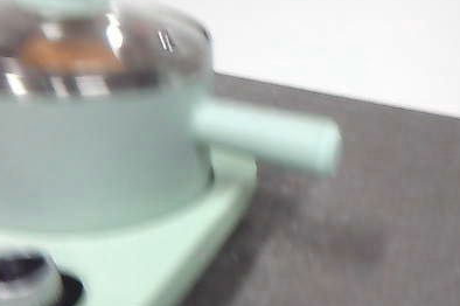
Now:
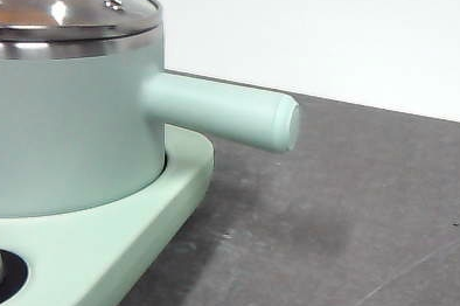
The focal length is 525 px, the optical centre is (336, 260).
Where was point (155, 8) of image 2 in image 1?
[205, 37]
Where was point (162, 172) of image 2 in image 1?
[207, 186]
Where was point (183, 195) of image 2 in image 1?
[227, 213]
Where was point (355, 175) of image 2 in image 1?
[393, 183]
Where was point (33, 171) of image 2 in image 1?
[89, 193]
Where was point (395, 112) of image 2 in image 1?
[434, 116]
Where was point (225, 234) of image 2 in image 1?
[266, 245]
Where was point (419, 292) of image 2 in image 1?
out of view
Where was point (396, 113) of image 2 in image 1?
[435, 117]
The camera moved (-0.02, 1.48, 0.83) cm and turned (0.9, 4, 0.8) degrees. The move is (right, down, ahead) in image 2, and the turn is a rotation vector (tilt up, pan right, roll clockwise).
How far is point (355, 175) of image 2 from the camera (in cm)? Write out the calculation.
In image 1: (393, 183)
Lens distortion: small
Corrected for the turn = (393, 183) rotated by (-0.9, -4, -0.8) degrees = (355, 191)
Disparity in y = 191 - 175 = 16 px
Pixels from centre = 191 - 260 = -69 px
Depth = (focal length * move down - pixels from centre * move ahead) / disparity = (525 * 1.48 - (-69) * 0.83) / 16 = (777 - (-57.27)) / 16 = 834.27 / 16 = 52.1 cm
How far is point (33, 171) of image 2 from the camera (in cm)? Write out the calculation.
In image 1: (89, 193)
Lens distortion: small
Corrected for the turn = (89, 193) rotated by (-0.9, -4, -0.8) degrees = (42, 203)
Disparity in y = 203 - 171 = 32 px
Pixels from centre = 203 - 260 = -57 px
Depth = (focal length * move down - pixels from centre * move ahead) / disparity = (525 * 1.48 - (-57) * 0.83) / 32 = (777 - (-47.31)) / 32 = 824.31 / 32 = 25.8 cm
